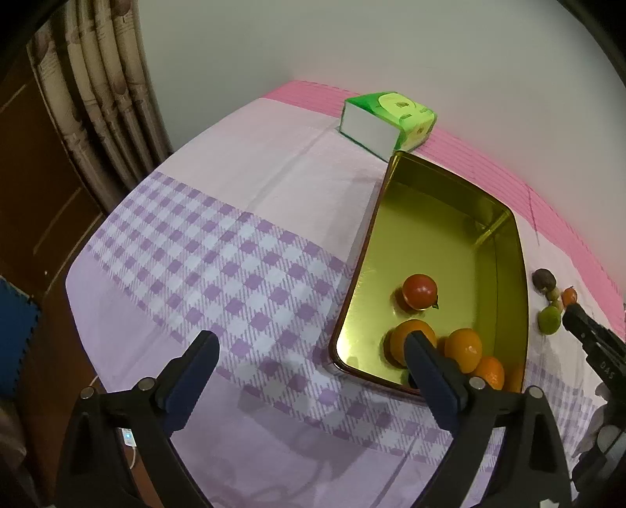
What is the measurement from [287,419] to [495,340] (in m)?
0.22

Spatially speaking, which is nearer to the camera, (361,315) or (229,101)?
(361,315)

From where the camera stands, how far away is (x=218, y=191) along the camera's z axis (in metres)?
0.25

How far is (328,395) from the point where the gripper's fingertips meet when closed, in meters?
0.07

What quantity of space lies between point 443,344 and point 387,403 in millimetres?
75

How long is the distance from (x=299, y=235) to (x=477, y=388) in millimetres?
193

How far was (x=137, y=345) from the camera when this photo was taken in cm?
16.4

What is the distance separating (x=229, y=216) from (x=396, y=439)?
0.26 meters

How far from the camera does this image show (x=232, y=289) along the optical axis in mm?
197

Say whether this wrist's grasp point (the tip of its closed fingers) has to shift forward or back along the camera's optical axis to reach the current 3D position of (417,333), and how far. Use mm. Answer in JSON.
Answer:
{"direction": "back", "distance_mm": 32}

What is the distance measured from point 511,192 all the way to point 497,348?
320mm

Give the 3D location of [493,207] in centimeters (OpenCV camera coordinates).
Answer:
(22.9, -7.4, 23.4)

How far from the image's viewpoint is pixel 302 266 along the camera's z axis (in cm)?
21.1

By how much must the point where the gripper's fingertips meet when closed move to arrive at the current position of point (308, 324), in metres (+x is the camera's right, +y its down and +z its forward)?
(-0.002, 0.012, 0.059)

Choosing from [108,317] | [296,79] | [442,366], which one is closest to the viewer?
[442,366]

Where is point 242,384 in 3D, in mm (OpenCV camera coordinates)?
(-52, 90, 163)

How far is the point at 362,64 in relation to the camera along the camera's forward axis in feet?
1.16

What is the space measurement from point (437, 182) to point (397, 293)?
0.498 feet

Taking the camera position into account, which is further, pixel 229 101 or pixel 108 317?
pixel 229 101

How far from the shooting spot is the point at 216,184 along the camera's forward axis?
0.25 meters

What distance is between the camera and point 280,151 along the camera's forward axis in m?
0.29

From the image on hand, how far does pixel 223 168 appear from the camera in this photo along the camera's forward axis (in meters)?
0.27

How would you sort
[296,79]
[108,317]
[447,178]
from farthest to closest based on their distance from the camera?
[296,79] > [447,178] > [108,317]

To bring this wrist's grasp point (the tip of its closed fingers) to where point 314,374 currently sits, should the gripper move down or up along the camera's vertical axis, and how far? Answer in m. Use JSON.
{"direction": "down", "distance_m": 0.049}

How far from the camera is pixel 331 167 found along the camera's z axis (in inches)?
10.99

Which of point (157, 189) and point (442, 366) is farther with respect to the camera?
point (157, 189)

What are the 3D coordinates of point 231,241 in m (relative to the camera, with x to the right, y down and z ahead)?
(-0.075, -0.023, 0.218)
